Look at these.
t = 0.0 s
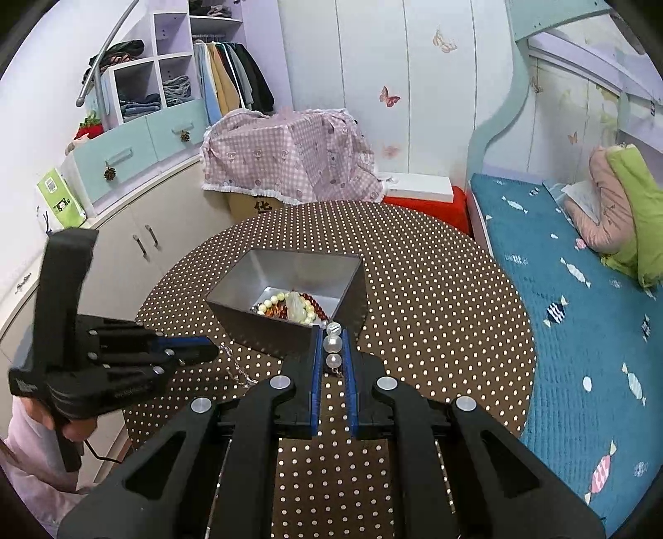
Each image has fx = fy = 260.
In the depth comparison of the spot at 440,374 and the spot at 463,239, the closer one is the spot at 440,374.
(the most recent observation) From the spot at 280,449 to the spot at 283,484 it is three centimetres.
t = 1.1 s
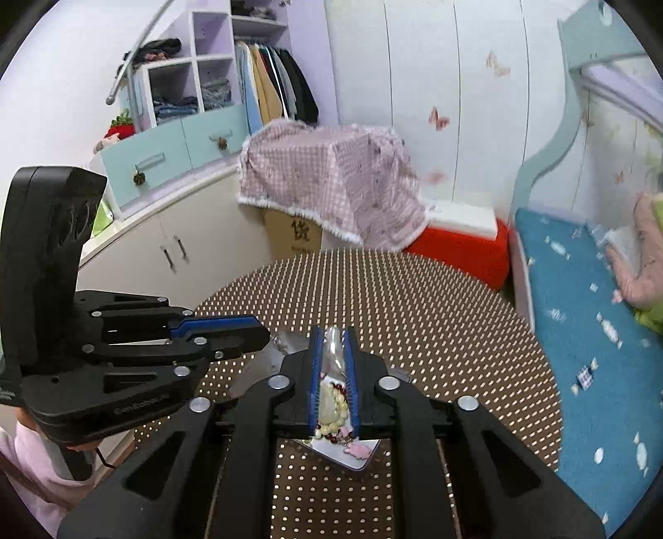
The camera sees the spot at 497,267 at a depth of one hundred fourteen centimetres.
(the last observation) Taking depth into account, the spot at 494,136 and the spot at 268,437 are one hundred fifty-six centimetres apart.
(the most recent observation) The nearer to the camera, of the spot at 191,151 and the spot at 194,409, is the spot at 194,409.
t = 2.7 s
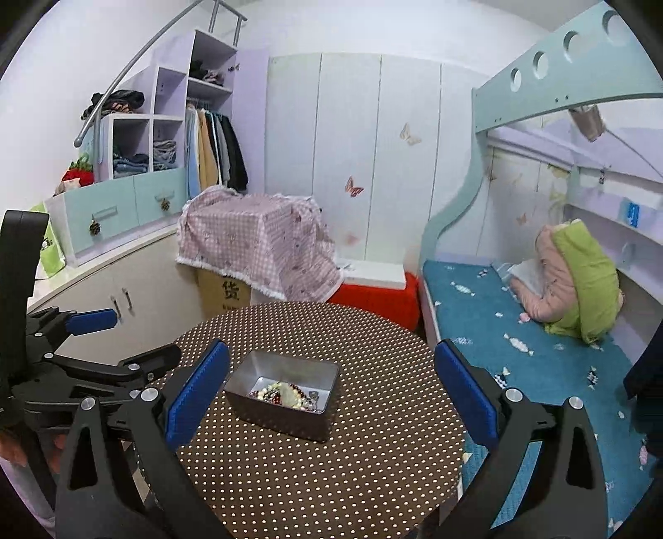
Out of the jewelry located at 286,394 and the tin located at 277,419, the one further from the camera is the jewelry.
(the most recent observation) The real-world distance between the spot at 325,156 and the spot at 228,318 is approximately one hundred thirty-three centimetres.
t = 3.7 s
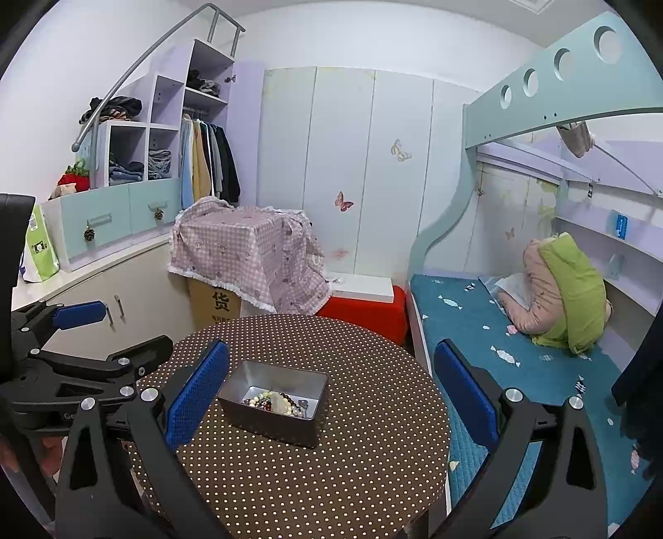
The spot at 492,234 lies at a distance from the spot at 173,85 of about two hundred twenty-six centimetres.
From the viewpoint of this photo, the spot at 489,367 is eighty-four centimetres away.
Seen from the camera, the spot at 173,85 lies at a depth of ninety-four centimetres.
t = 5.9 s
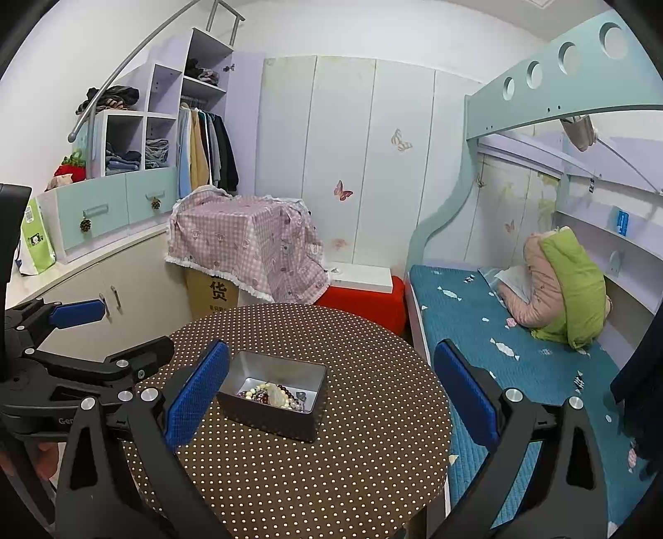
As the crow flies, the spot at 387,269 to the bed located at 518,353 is one hundred five centimetres.
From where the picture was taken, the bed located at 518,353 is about eighty-seven centimetres away.
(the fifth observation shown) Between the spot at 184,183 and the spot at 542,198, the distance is two hundred thirty-six centimetres.
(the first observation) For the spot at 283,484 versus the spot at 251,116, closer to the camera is the spot at 283,484.
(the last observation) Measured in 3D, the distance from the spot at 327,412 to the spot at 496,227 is one hundred seventy-four centimetres.
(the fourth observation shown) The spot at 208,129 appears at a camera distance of one hundred twenty-six centimetres.
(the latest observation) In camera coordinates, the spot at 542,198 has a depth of one hundred thirty-six centimetres.
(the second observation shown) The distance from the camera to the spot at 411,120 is one hundred twenty-four centimetres.
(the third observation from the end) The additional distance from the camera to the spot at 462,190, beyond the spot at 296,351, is ninety-seven centimetres.
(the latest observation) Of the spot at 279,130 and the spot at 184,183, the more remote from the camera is the spot at 279,130.
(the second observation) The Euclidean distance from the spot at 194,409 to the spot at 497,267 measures one hundred forty-one centimetres.
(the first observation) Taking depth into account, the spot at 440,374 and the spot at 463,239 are twenty-five centimetres apart.
